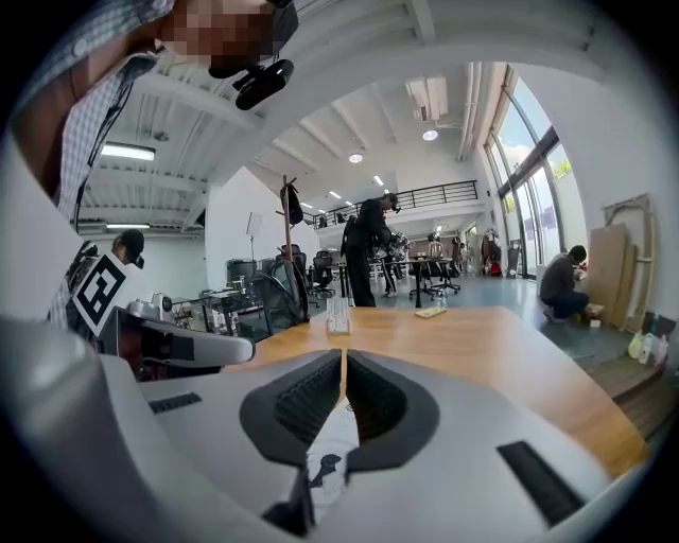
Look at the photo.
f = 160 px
[request] Quick one: depth of the spot at <246, 319> in feet?
[reply] around 7.5 ft
[request] Please identify which of the spot at <279, 235> and the spot at <226, 316> is nearest the camera.
[reply] the spot at <226, 316>
[request] Tell me the distance from the viewpoint to the spot at <247, 185>. Answer in feet.
[reply] around 10.0 ft
[request] Please give distance of the spot at <226, 316> from the spot at <279, 235>. Answer in feet.
[reply] around 10.1 ft
[request] whether the spot at <424, 275> is farther from the viewer than the spot at <397, 330>
[reply] yes
[request] From the spot at <247, 185>, how far is the spot at <246, 319> in feet?
[reply] around 9.5 ft
